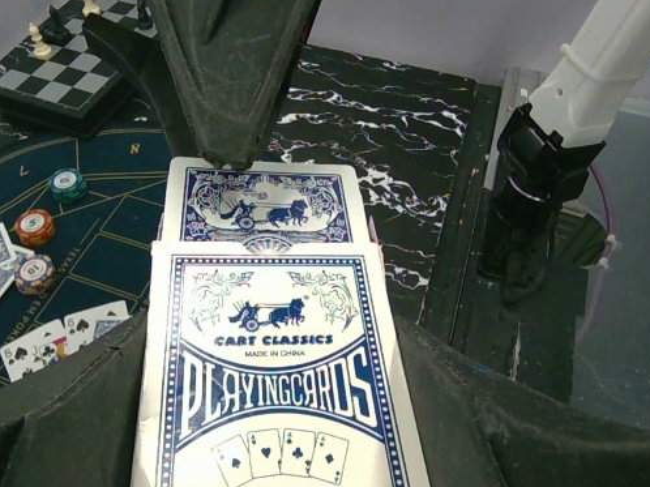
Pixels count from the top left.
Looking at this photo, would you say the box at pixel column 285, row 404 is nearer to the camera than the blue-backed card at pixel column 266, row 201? yep
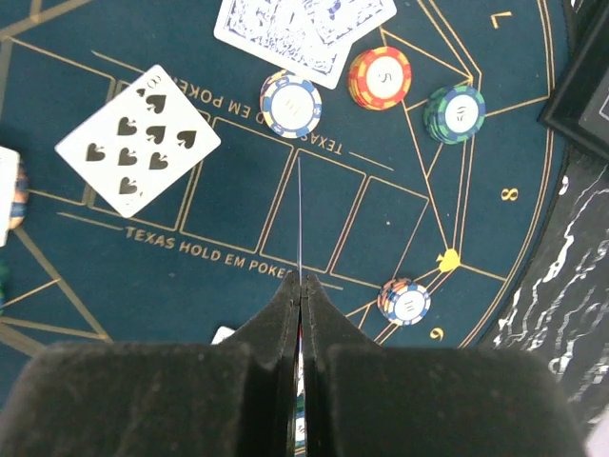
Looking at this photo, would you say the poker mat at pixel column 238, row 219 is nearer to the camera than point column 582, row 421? yep
